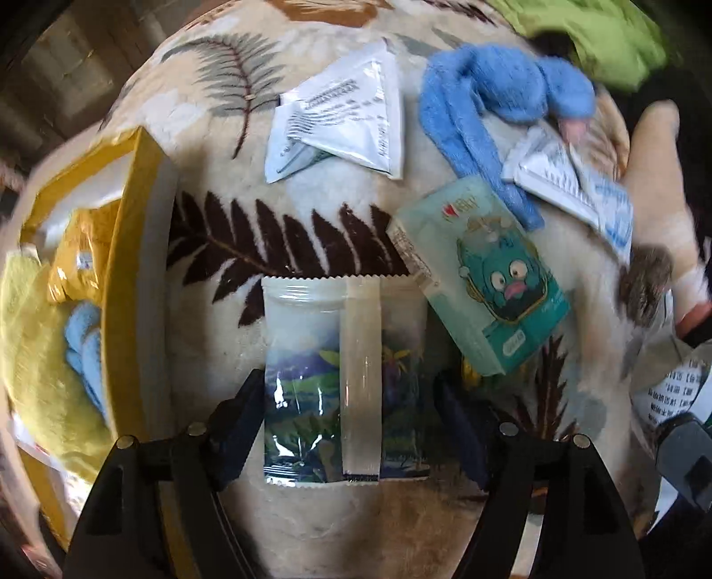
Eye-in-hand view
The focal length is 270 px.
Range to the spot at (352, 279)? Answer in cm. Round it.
10
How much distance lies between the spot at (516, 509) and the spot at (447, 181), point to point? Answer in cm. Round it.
14
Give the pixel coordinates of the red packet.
Not found
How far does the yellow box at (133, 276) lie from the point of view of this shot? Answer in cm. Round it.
8
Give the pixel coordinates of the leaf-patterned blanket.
(222, 111)
